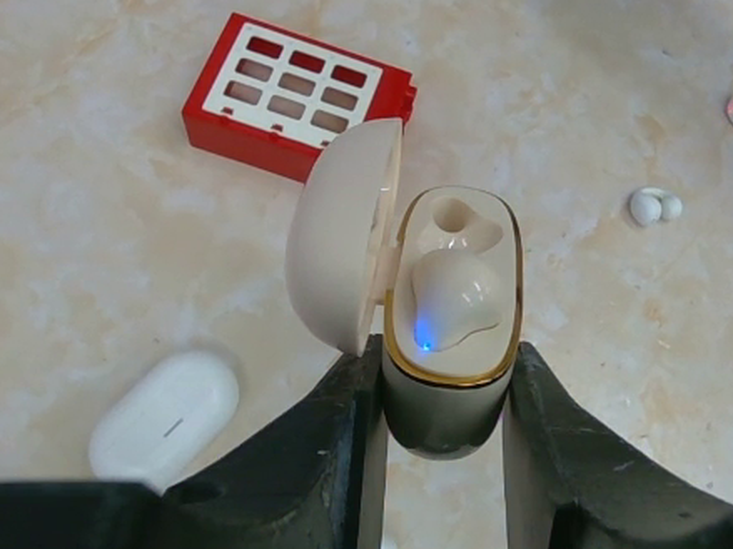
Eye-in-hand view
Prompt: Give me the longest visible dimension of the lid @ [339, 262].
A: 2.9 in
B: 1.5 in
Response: B

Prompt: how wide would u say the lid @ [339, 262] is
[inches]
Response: 0.6 in

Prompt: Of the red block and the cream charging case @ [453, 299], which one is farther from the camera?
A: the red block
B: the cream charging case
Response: A

